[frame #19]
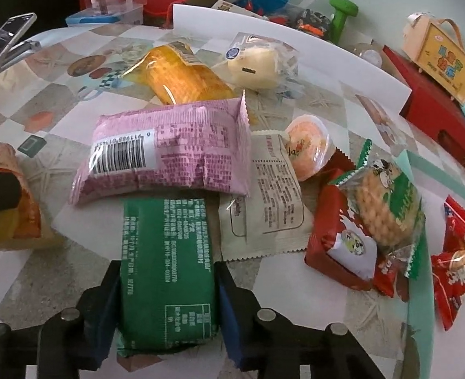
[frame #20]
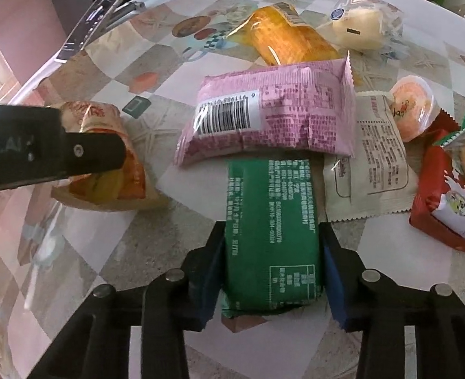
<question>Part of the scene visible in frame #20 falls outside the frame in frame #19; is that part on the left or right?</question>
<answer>left</answer>
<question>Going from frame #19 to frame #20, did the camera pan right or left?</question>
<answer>left</answer>
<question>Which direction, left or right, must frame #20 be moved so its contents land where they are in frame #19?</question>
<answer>left</answer>
